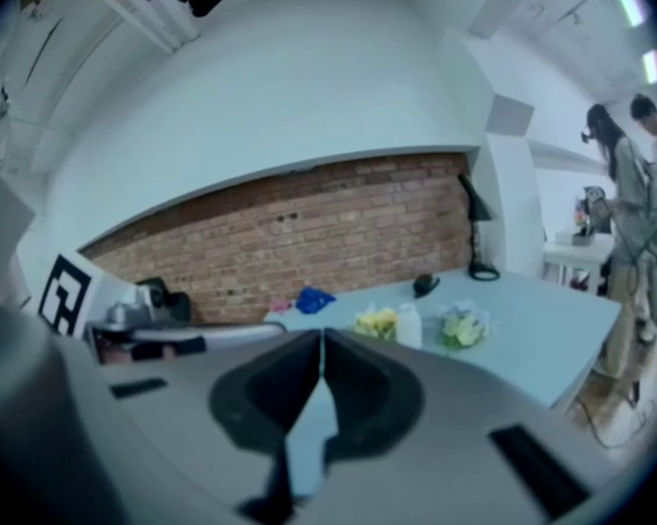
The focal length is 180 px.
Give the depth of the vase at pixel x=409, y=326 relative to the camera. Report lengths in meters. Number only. 0.395
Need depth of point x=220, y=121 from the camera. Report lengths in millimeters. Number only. 635
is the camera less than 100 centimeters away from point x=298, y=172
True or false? True.
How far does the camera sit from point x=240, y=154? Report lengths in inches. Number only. 26.4
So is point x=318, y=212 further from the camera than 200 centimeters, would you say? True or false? False.
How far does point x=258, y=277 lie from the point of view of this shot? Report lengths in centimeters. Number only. 91.7
